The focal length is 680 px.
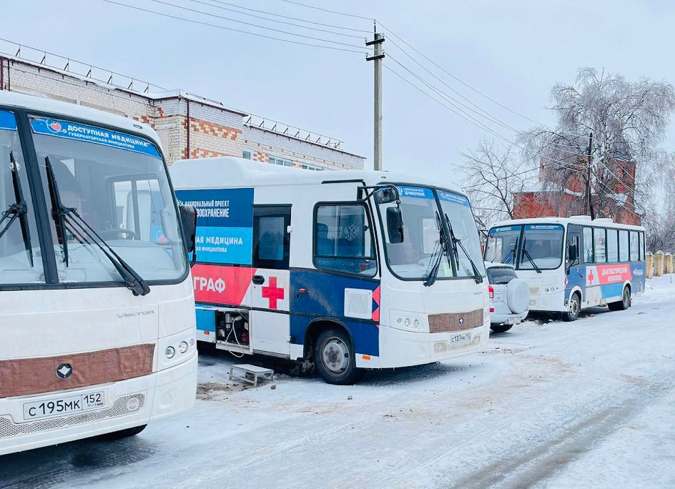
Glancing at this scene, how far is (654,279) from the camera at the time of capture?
4222cm

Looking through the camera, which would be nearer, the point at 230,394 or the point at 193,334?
the point at 193,334

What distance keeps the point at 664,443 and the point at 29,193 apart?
233 inches

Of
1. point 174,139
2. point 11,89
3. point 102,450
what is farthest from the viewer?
point 174,139

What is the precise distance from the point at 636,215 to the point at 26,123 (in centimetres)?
3297

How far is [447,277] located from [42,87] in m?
16.8

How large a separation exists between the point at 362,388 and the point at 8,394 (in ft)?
17.4

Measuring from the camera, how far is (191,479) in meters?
5.39

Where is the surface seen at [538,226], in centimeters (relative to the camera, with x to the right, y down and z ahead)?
(540, -49, 1841)

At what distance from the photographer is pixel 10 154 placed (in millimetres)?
5117

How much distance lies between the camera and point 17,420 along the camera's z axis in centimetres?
463

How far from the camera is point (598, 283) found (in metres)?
20.5

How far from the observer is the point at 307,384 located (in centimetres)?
945

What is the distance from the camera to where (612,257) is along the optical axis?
21875 mm

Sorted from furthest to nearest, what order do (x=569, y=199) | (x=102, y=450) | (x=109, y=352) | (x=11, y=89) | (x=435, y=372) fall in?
(x=569, y=199)
(x=11, y=89)
(x=435, y=372)
(x=102, y=450)
(x=109, y=352)

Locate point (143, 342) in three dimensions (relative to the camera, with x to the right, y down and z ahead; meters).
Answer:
(-1.54, 0.78, 5.43)

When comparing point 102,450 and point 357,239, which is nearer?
point 102,450

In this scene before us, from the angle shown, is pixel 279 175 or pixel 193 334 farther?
pixel 279 175

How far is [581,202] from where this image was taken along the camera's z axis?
3269 cm

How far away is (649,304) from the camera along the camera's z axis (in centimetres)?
2473

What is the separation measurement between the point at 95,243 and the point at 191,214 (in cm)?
136

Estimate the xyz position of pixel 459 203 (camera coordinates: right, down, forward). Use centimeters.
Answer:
(185, -63, 1040)

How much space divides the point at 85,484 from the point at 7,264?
1.82 m
